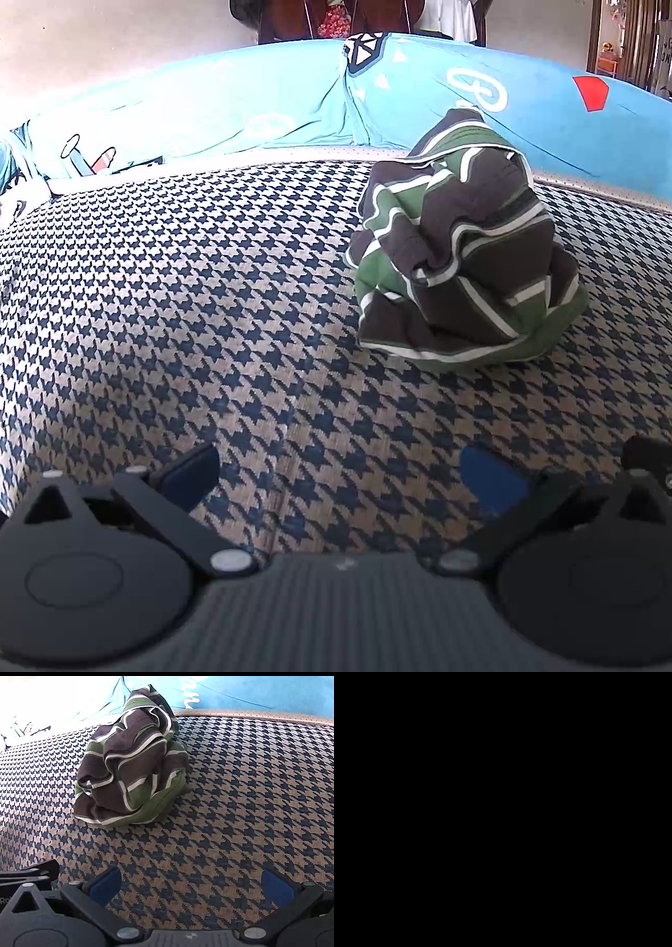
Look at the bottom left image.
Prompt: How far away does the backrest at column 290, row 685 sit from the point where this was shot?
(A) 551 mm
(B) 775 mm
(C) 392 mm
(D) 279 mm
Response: (C)

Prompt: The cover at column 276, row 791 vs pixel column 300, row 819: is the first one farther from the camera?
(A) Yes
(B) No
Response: (A)

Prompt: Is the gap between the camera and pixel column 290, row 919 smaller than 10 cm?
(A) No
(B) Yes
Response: (B)

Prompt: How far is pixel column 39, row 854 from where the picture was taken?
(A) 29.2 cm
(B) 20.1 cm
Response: (A)

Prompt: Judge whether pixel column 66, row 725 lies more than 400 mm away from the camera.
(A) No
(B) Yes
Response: (B)

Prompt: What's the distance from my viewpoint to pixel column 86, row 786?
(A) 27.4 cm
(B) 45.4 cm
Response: (A)

